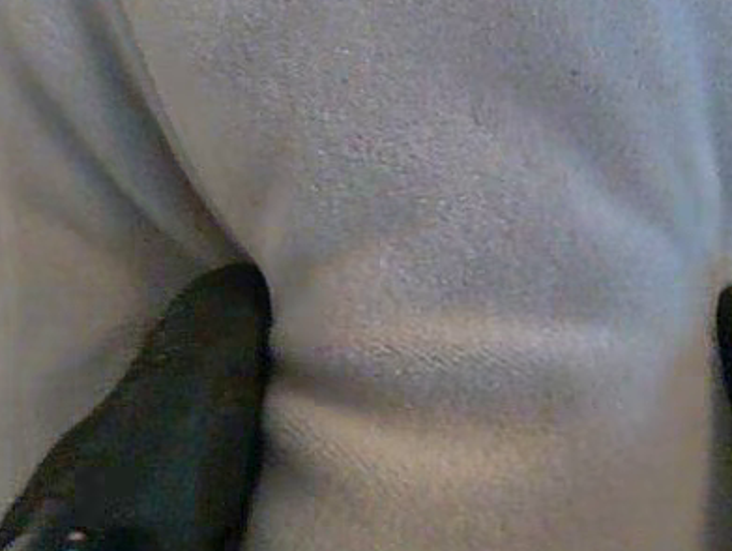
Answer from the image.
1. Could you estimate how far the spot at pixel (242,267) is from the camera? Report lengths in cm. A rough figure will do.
It's roughly 9 cm from the lens.
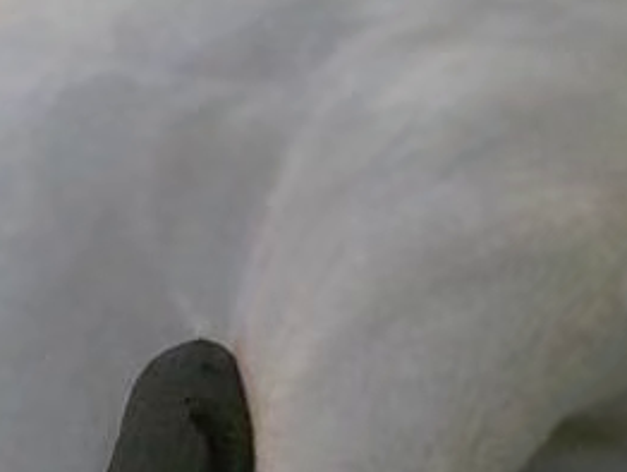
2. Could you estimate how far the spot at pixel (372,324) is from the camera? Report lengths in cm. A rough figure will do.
It's roughly 7 cm from the lens.
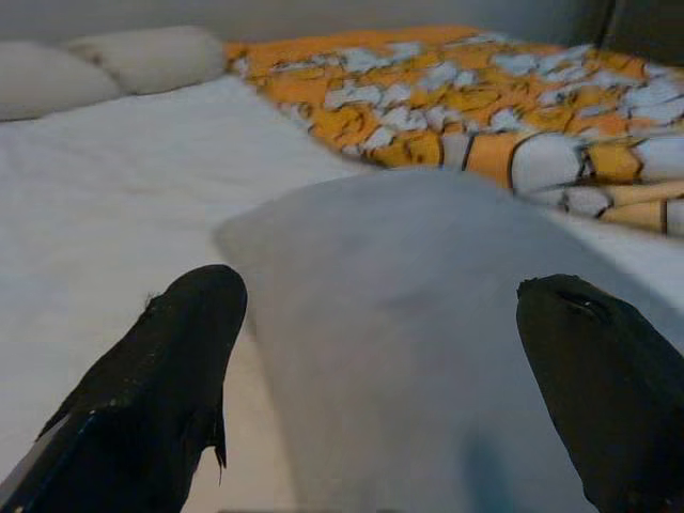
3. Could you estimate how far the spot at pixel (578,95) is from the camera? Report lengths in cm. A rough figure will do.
It's roughly 85 cm from the lens.
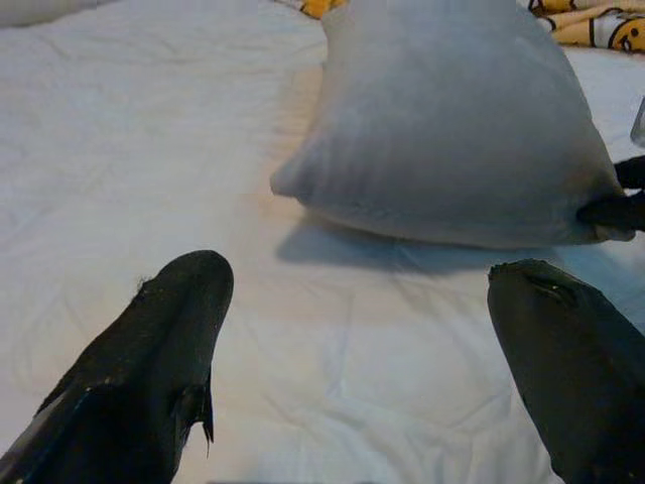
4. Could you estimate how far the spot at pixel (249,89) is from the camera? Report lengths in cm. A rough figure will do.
It's roughly 59 cm from the lens.
